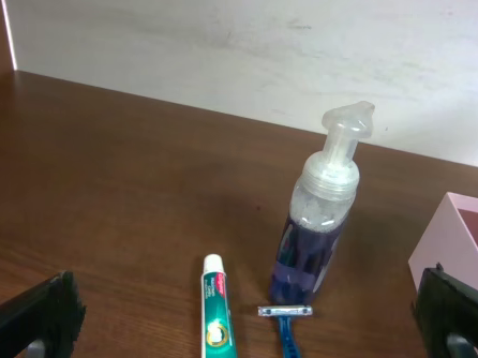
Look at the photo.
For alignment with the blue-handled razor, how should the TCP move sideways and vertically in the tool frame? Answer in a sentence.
In the wrist camera view, aligning the jaws with the blue-handled razor takes a move of 27 mm right and 163 mm down.

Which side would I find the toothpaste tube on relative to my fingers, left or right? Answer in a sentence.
For alignment with the toothpaste tube, the direction of travel is left.

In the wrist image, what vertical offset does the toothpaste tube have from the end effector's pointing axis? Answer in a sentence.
In the wrist view, the vertical jog that puts the tool tip in line with the toothpaste tube is 146 mm down.

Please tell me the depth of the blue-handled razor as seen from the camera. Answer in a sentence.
The blue-handled razor has a depth from the camera of 286 mm.

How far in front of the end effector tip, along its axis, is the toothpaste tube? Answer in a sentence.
The along-axis distance from the fingertips to the toothpaste tube works out to 97 mm.

